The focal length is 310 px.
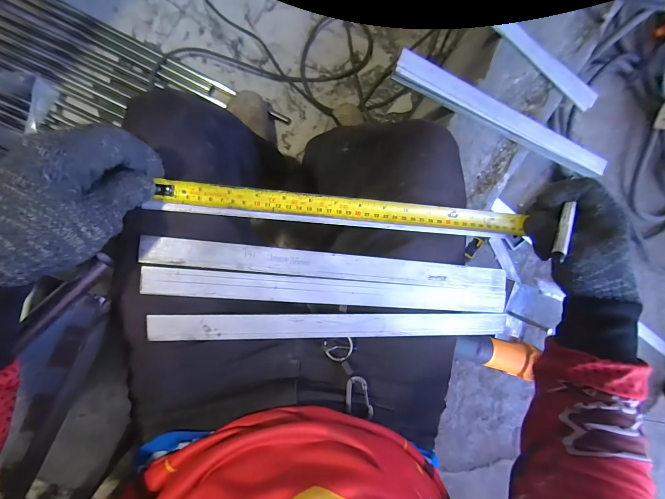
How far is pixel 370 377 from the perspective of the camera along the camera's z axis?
32.6 cm

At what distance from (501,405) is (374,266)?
580mm

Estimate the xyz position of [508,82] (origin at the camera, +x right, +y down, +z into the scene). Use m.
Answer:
(0.274, -0.261, 0.481)

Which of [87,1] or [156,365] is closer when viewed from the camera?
[156,365]

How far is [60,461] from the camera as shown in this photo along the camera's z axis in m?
0.647

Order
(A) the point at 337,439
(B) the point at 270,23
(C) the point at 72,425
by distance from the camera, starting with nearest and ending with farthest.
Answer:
(A) the point at 337,439
(C) the point at 72,425
(B) the point at 270,23

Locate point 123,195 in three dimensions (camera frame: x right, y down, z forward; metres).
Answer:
(-0.168, -0.044, 0.248)

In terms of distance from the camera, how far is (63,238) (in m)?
0.214

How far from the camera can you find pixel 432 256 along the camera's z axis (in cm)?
34.0

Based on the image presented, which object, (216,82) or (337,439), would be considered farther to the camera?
(216,82)

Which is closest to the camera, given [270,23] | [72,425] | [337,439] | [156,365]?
[337,439]

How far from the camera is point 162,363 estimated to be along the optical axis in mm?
294

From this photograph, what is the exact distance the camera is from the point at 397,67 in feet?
1.423

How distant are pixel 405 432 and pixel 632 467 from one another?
0.670 feet

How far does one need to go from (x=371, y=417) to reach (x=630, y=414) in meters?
0.246

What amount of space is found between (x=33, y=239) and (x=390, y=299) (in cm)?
29.3

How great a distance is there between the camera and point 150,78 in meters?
0.734

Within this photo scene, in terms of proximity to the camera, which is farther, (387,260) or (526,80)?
(526,80)

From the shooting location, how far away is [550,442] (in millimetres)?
313

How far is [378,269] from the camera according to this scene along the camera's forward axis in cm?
32.2

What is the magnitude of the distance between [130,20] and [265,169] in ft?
1.531

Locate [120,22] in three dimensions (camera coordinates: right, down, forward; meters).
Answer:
(-0.493, -0.529, 0.717)

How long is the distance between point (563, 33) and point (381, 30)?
447 millimetres
